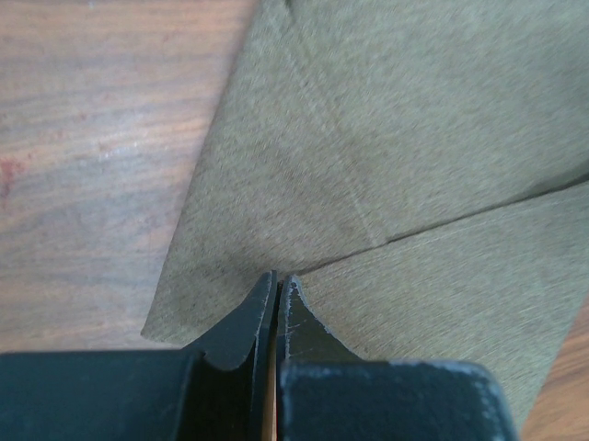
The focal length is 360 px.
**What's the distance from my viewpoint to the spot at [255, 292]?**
11.9 cm

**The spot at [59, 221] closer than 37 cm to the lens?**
Yes

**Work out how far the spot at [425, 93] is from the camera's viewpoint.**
20.3 cm

